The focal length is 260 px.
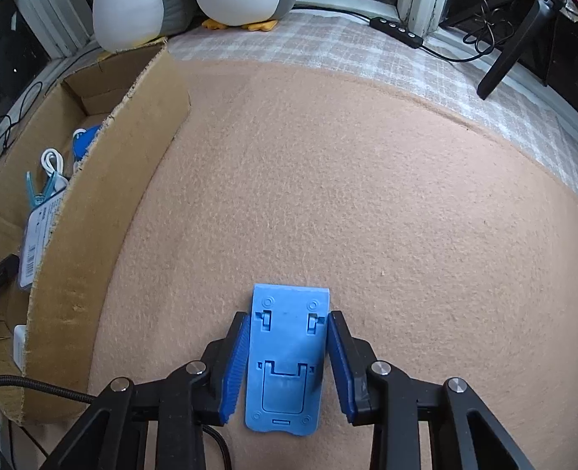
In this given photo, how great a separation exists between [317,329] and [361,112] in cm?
15.2

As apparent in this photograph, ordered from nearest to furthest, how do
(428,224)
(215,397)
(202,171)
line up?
1. (215,397)
2. (428,224)
3. (202,171)

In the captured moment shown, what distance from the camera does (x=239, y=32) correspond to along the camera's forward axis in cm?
23.9

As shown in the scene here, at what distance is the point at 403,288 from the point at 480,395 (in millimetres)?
90

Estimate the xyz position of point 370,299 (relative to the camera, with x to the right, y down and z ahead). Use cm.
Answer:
(4.3, 3.3, 12.7)

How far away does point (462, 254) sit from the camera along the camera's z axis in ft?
0.431

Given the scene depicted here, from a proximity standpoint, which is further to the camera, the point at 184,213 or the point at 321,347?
the point at 184,213

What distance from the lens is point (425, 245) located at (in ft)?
0.443

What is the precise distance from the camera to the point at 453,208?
0.142 m

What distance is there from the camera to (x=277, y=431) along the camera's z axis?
105mm

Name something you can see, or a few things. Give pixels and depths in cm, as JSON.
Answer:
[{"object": "blue stand", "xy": [286, 360], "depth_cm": 11.0}, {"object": "mat", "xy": [370, 192], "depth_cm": 14.8}, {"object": "box", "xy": [118, 196], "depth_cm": 12.7}]

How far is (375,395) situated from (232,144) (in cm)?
16.4

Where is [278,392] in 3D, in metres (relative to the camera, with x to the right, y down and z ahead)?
(-0.005, 0.074, 0.106)

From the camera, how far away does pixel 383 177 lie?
15.1cm

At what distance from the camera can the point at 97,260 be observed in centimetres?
11.9

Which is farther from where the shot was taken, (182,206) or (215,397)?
(182,206)

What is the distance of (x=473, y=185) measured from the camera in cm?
14.7

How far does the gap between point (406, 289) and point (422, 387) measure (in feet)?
0.224
